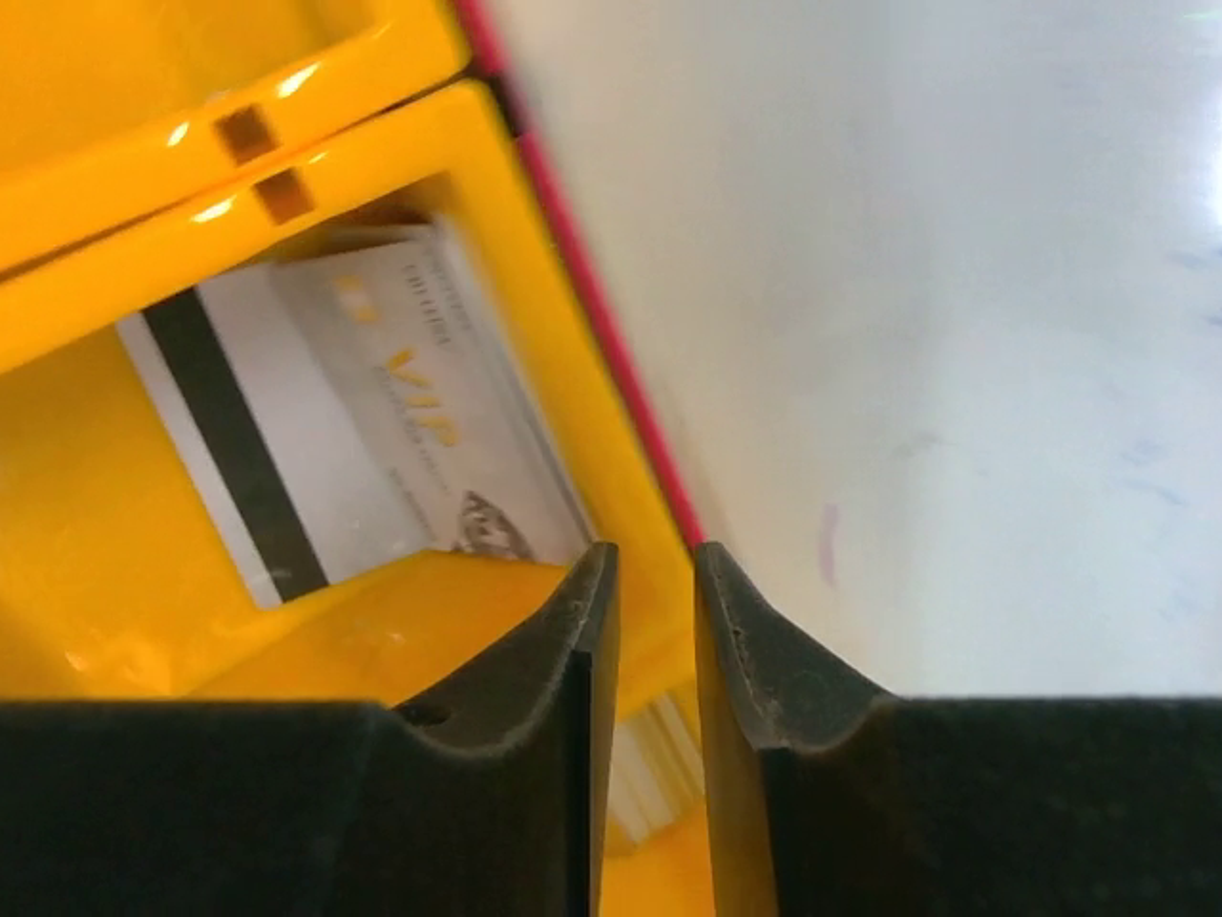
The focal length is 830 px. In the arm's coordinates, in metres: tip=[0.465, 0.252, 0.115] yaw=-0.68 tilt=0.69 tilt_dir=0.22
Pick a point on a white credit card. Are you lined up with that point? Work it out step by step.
White credit card: pixel (348, 415)
Where the gripper would land if lowered vertically: (588, 495)
Error right in the picture: about -0.039 m
Error up in the picture: about 0.006 m
Picture right, in the arm's axes = (cos(yaw), sin(yaw)) = (cos(-0.68), sin(-0.68)) = (0.778, -0.629)
Picture up, in the arm's axes = (-sin(yaw), cos(yaw)) = (0.629, 0.778)
Move = error right * picture right + error up * picture up = -0.039 * (0.778, -0.629) + 0.006 * (0.629, 0.778) = (-0.027, 0.029) m
New position = tip + move = (0.465, 0.252) + (-0.027, 0.029) = (0.438, 0.281) m
Length of the move = sqrt((-0.027)^2 + 0.029^2) = 0.040 m
Lined up (within 0.02 m)? 0.040 >= 0.02, so no
